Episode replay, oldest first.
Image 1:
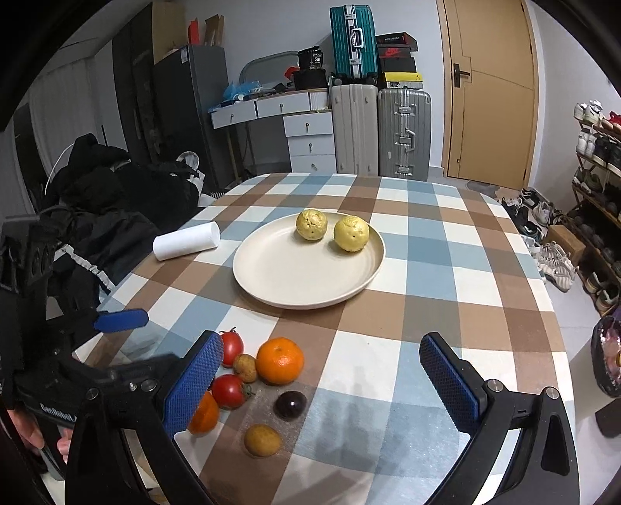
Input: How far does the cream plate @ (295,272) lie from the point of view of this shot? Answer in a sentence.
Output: In camera coordinates, the cream plate @ (295,272) has a depth of 32.0 centimetres.
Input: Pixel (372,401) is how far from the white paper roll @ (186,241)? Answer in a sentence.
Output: Measured in 3D, the distance from the white paper roll @ (186,241) to pixel (372,401) is 36.8 centimetres.
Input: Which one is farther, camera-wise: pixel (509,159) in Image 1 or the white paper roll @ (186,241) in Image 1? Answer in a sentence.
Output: Out of pixel (509,159) in Image 1 and the white paper roll @ (186,241) in Image 1, the one further from the camera is pixel (509,159) in Image 1.
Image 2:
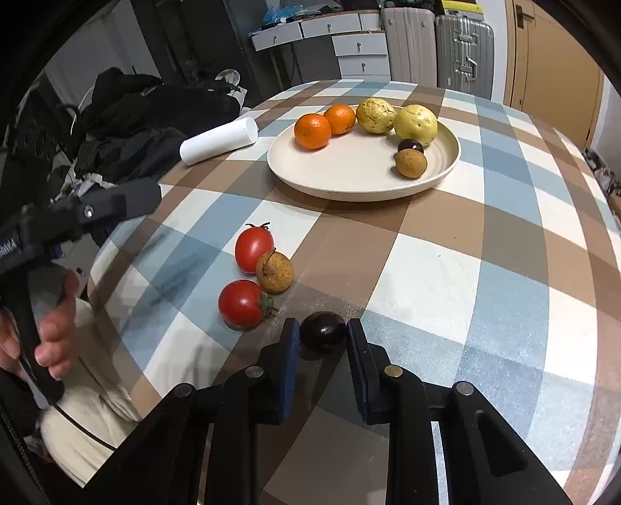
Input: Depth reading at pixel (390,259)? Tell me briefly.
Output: Looking through the camera, pixel (390,259) is about 16.4 centimetres away.
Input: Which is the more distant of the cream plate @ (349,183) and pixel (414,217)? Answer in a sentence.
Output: Out of the cream plate @ (349,183) and pixel (414,217), the one further from the camera is the cream plate @ (349,183).
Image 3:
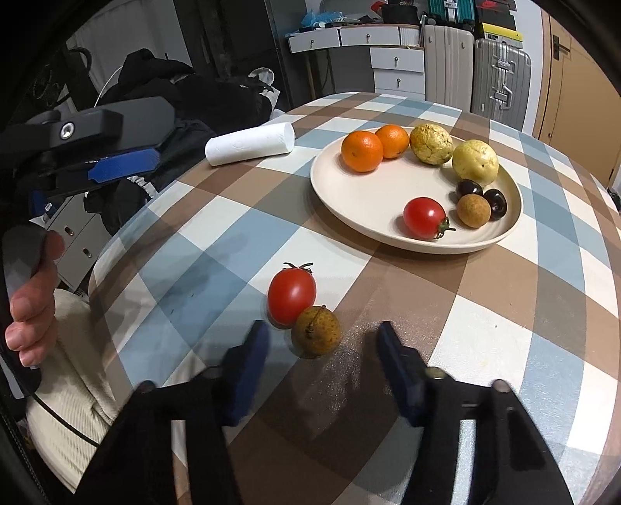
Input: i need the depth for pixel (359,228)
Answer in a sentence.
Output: Seen from the camera, pixel (359,228) lies at a depth of 16.1 centimetres.
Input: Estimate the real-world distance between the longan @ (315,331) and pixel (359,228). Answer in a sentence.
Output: Pixel (359,228) lies at a distance from the longan @ (315,331) of about 7.9 centimetres.
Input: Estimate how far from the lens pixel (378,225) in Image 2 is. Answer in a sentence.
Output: The distance from the camera to pixel (378,225) in Image 2 is 18.3 centimetres.
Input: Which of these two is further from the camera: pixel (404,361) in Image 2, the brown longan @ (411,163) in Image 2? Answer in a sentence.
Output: Between pixel (404,361) in Image 2 and the brown longan @ (411,163) in Image 2, the object deeper in the scene is the brown longan @ (411,163) in Image 2.
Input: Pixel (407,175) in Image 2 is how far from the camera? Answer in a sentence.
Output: Judging by eye, pixel (407,175) in Image 2 is 19.7 centimetres from the camera.
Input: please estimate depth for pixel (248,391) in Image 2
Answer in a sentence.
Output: The distance between the lens and pixel (248,391) in Image 2 is 6.9 centimetres.
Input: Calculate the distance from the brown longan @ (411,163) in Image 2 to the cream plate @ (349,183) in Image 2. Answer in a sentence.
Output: The real-world distance between the brown longan @ (411,163) in Image 2 and the cream plate @ (349,183) in Image 2 is approximately 6.1 centimetres.
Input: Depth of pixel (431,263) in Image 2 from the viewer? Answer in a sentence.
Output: The distance from the camera to pixel (431,263) in Image 2 is 15.6 centimetres.
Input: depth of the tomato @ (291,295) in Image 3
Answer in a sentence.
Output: Measured from the camera, the tomato @ (291,295) in Image 3 is 13.5 centimetres away.
